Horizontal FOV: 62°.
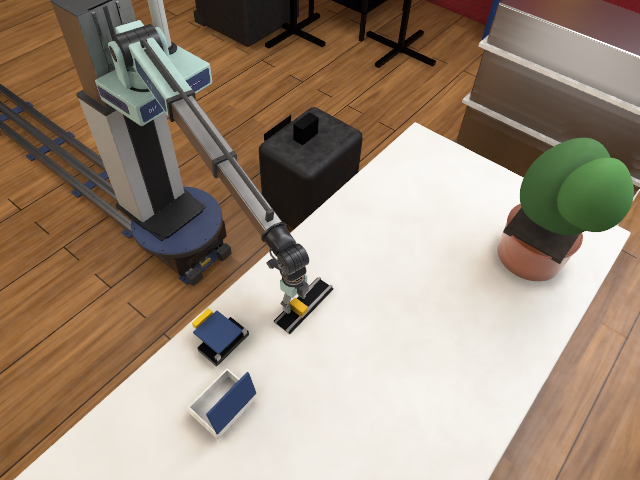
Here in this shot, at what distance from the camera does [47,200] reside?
2961 mm

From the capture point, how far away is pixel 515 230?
1741mm

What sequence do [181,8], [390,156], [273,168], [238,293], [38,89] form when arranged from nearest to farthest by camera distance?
1. [238,293]
2. [390,156]
3. [273,168]
4. [38,89]
5. [181,8]

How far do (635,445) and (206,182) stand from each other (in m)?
2.465

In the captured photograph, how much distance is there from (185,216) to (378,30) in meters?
2.466

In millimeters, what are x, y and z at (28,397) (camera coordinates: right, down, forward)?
(-1240, 670, 2269)

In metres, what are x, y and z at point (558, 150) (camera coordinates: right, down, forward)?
(0.682, -0.256, 1.525)

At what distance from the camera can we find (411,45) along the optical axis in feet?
13.320

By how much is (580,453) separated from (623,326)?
0.721 m

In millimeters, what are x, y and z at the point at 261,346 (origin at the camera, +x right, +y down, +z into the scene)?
(-178, 324, 1621)

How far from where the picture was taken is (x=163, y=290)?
8.609 ft

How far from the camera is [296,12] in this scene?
156.63 inches

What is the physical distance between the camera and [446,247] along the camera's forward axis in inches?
74.21

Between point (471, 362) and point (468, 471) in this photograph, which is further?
point (471, 362)

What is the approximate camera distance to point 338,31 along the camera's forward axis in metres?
4.146

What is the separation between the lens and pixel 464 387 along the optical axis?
156.3 cm

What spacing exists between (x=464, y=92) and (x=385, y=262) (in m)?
2.317

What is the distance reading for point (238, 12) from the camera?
3.765 meters

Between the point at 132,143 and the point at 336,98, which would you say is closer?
the point at 132,143

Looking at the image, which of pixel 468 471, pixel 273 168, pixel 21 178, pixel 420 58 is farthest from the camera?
pixel 420 58

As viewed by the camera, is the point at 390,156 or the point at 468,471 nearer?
the point at 468,471

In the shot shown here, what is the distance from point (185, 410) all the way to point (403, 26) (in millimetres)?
3237

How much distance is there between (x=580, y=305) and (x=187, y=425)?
4.228ft
